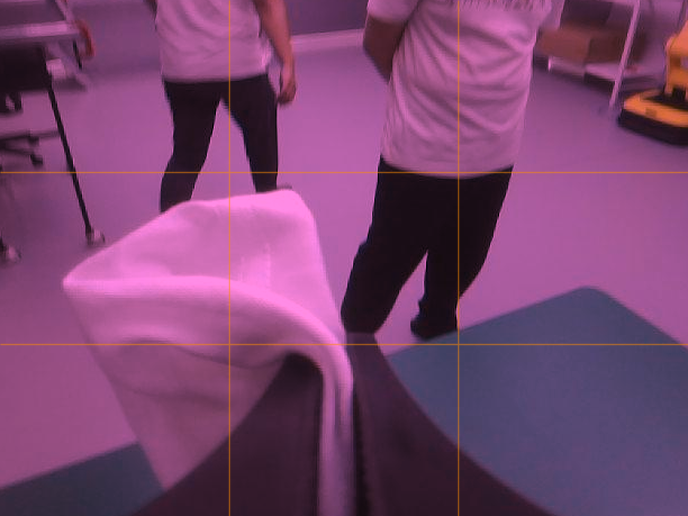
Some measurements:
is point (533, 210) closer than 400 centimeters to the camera yes
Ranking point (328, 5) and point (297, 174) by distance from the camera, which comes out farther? point (328, 5)
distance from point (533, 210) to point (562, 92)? 220 centimeters
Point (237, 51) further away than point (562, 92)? no
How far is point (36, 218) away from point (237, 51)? 153 centimeters
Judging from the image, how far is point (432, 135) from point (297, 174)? 200 centimeters
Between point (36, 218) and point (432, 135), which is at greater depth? point (36, 218)
